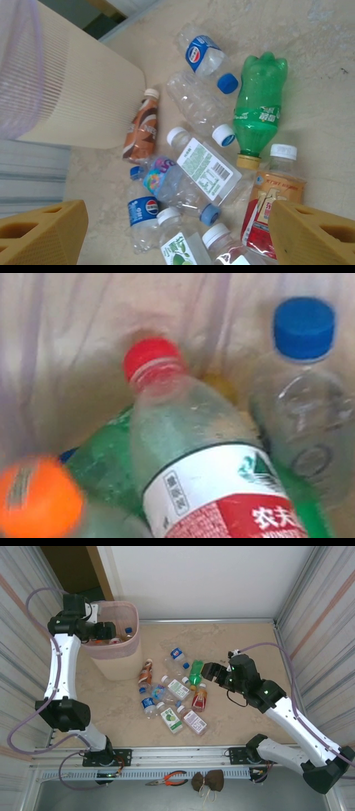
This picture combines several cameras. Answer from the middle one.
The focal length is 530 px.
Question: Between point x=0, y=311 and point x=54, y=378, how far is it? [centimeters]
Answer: 5.0 cm.

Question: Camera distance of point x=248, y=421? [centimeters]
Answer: 30.4 cm.

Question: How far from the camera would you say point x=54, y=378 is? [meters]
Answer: 0.277 m.

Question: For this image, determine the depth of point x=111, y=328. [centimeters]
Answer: 27.9 cm.

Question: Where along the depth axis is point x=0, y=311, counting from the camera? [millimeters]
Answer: 235 mm.

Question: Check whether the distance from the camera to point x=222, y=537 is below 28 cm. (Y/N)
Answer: Y.

